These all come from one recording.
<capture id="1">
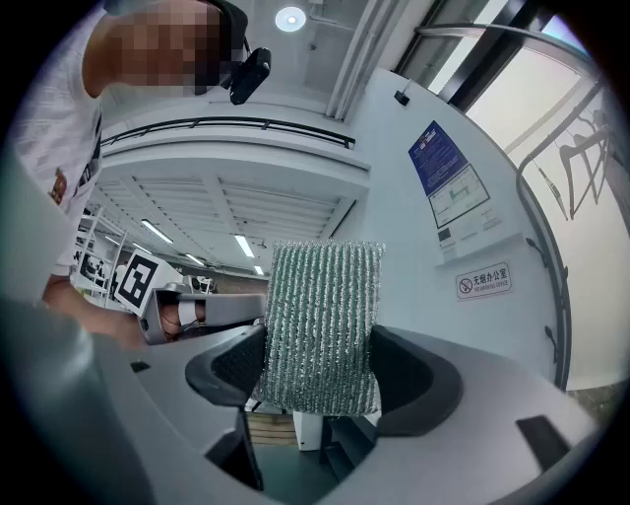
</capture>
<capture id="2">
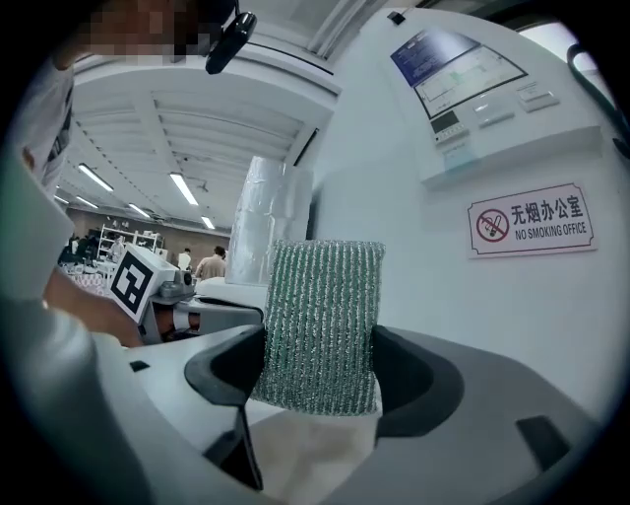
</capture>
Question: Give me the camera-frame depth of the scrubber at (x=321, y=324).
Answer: 80 millimetres

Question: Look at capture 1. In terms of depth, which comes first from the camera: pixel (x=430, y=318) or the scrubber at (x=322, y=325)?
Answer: the scrubber at (x=322, y=325)

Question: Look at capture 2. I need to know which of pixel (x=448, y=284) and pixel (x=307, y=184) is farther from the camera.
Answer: pixel (x=307, y=184)

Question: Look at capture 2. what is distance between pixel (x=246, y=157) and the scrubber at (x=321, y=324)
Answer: 2480 millimetres

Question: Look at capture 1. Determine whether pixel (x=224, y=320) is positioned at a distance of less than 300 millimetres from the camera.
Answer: yes

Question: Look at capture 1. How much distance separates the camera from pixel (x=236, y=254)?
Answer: 4098 millimetres

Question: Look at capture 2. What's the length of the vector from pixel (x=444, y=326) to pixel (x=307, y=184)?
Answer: 847 millimetres

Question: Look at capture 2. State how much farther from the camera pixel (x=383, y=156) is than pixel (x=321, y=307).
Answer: 368 millimetres

